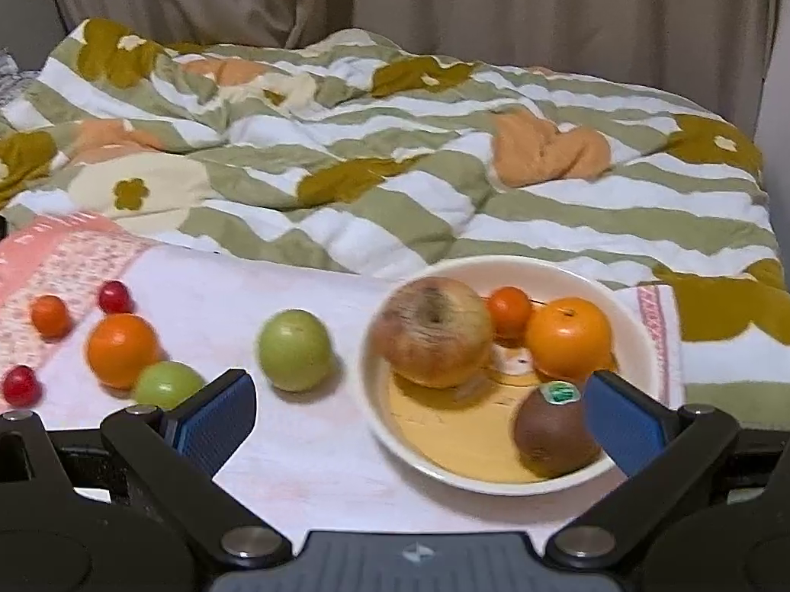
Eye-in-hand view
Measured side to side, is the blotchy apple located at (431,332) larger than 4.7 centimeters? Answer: Yes.
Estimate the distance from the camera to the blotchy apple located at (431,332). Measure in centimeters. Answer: 33.8 centimeters.
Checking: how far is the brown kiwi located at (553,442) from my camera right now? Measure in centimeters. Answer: 29.7 centimeters.
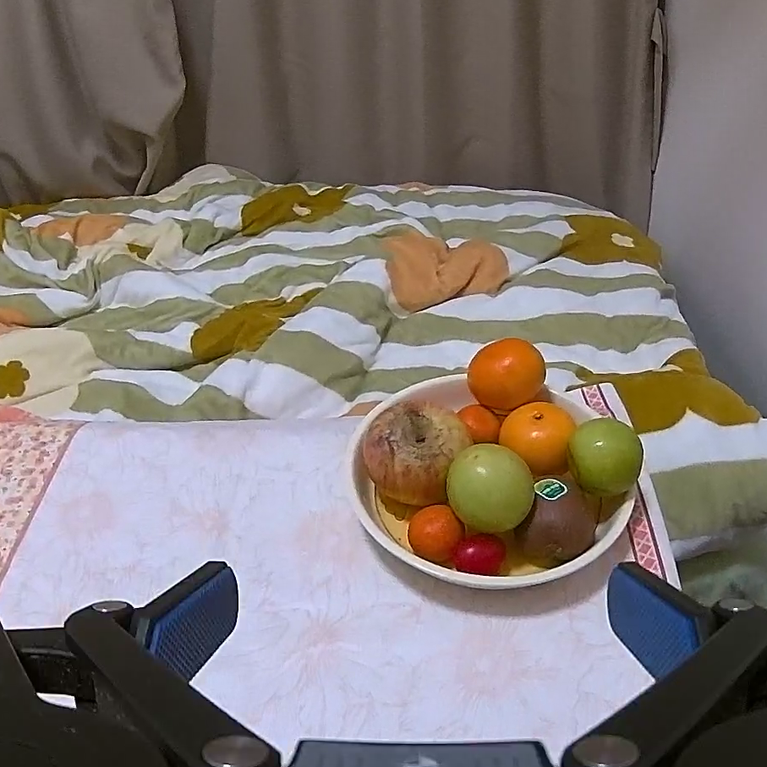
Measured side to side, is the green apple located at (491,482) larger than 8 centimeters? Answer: No.
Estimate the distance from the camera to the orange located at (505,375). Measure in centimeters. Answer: 45.6 centimeters.
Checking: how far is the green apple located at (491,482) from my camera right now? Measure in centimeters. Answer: 37.0 centimeters.
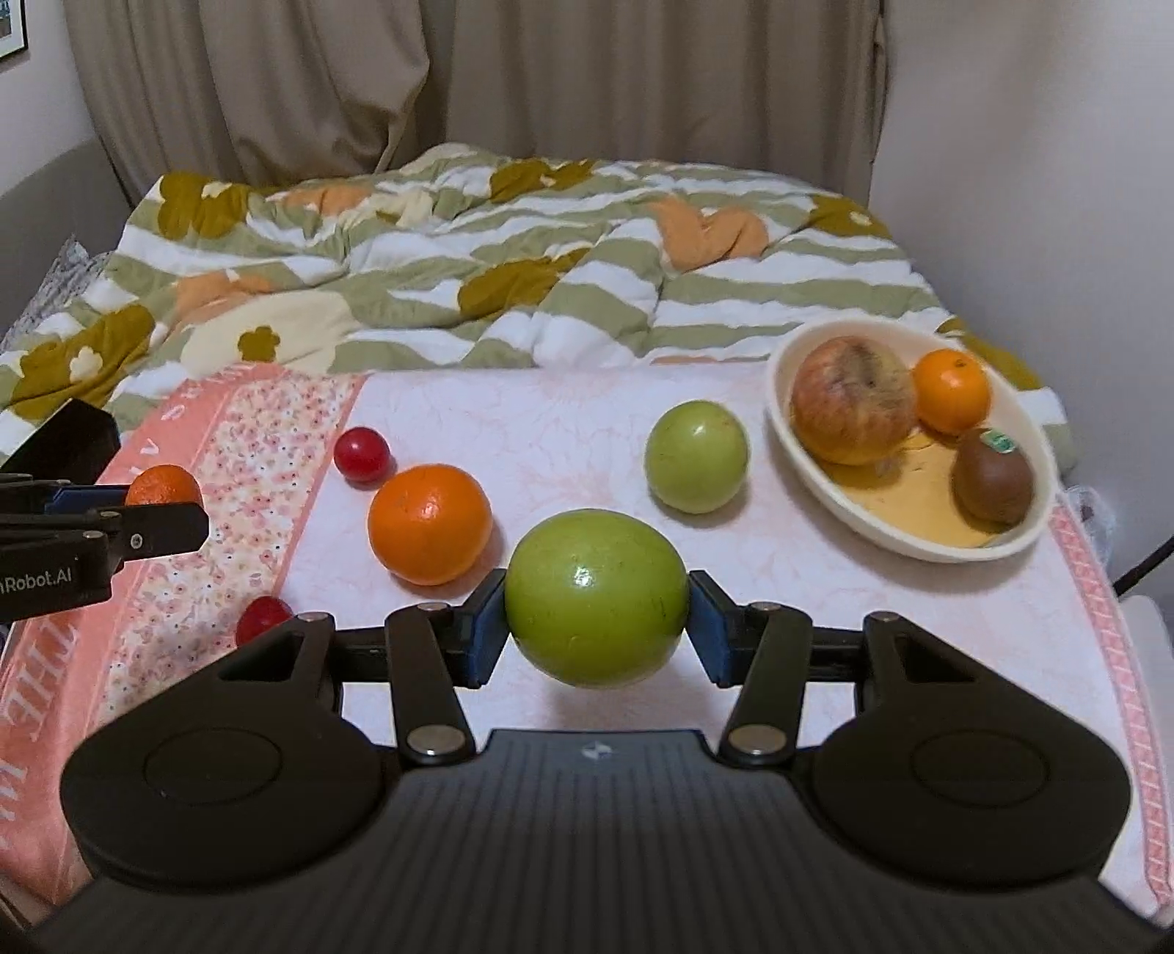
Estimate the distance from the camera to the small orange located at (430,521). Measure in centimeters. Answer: 22.6 centimeters.
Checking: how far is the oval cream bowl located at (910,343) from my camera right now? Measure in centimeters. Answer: 33.9 centimeters.
